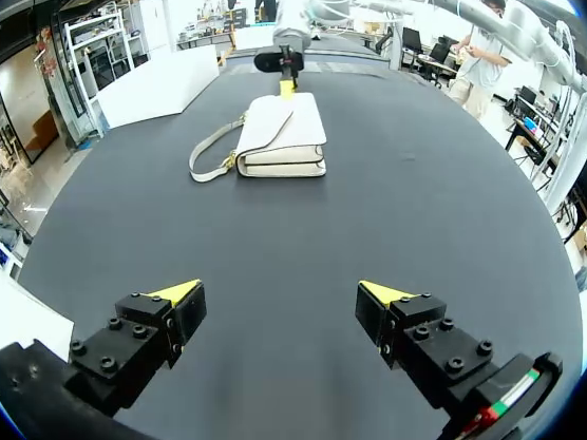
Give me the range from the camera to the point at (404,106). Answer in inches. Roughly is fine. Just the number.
22

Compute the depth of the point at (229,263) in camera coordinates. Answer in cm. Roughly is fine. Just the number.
26

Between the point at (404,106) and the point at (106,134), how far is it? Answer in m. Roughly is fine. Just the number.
0.98

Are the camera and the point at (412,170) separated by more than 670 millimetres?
No.

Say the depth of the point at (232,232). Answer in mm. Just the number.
284

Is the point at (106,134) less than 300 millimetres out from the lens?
No.

